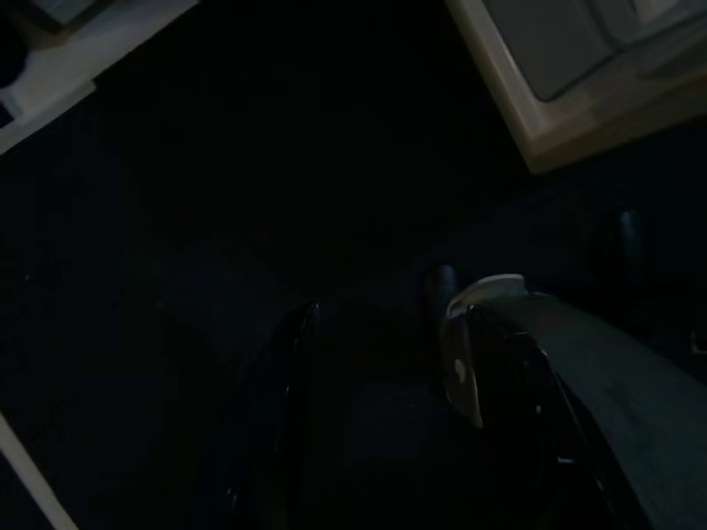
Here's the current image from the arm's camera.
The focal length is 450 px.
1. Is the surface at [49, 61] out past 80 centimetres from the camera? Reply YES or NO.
NO
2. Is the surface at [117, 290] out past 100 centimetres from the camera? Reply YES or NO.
NO
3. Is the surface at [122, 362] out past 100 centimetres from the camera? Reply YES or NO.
NO
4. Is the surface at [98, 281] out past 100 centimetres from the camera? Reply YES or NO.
NO
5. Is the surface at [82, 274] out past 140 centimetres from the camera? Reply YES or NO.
NO
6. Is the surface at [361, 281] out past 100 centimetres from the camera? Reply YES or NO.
NO
